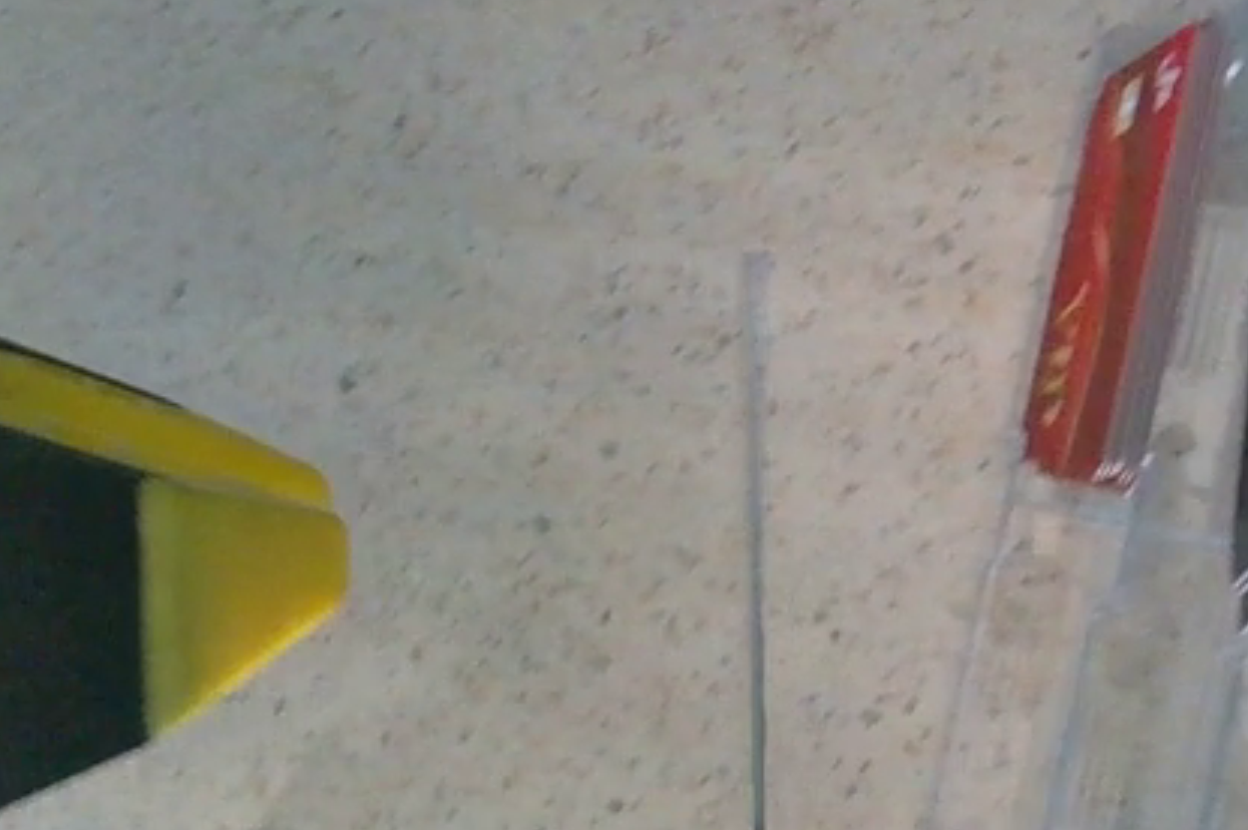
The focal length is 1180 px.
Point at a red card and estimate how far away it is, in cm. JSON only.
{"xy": [1114, 287], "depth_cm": 22.9}
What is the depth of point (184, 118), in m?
0.34
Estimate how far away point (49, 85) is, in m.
0.36
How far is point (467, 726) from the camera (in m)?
0.31
